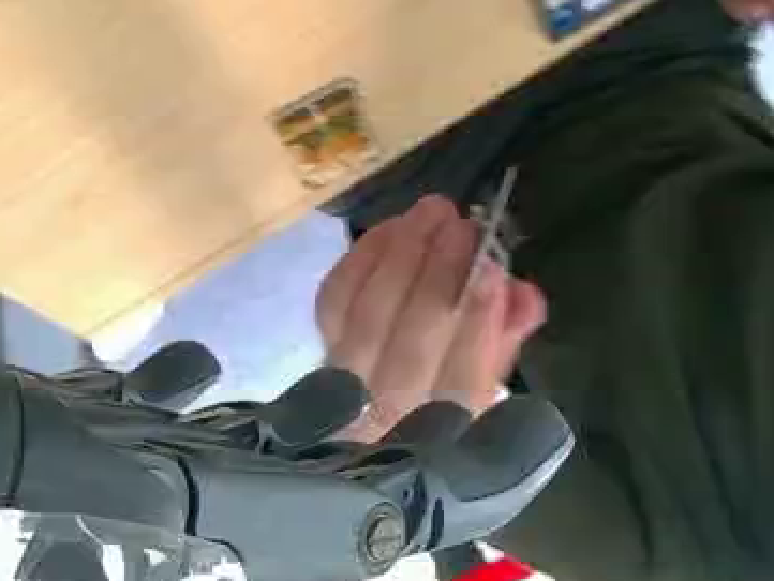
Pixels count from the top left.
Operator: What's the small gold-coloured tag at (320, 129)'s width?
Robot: 5.5 centimeters
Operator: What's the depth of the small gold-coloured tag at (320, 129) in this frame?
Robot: 61.1 centimeters
